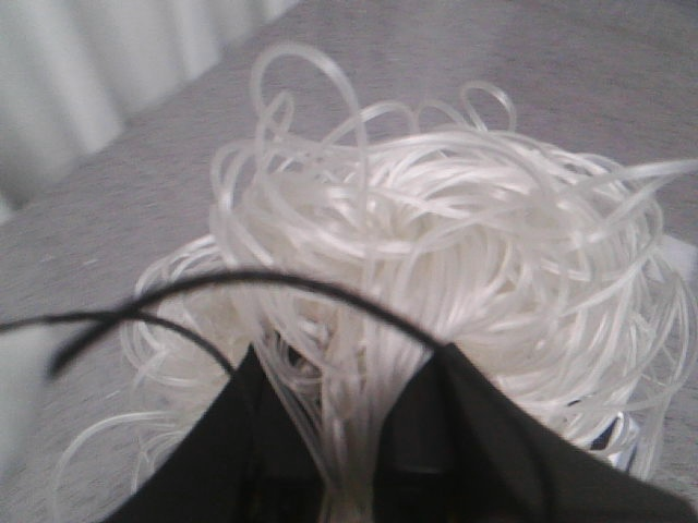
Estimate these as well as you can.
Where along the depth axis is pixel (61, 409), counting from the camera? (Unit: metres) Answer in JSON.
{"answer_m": 0.369}
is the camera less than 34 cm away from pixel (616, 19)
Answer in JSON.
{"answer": false}
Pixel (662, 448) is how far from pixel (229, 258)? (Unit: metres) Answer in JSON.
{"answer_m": 0.341}
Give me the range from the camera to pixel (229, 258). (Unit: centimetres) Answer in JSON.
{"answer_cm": 13.2}
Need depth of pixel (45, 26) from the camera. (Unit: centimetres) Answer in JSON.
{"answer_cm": 42.4}
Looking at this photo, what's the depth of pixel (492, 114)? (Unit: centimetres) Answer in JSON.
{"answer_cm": 54.1}
